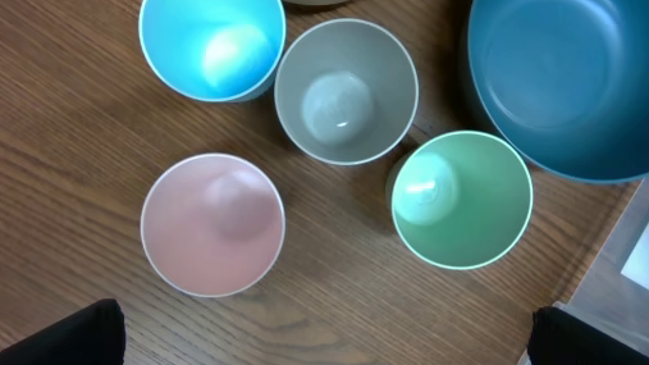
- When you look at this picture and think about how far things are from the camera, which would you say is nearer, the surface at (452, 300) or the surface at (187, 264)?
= surface at (187, 264)
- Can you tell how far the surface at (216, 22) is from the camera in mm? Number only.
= 283
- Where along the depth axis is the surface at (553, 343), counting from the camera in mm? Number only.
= 86
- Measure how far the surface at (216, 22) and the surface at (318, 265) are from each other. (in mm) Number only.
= 186
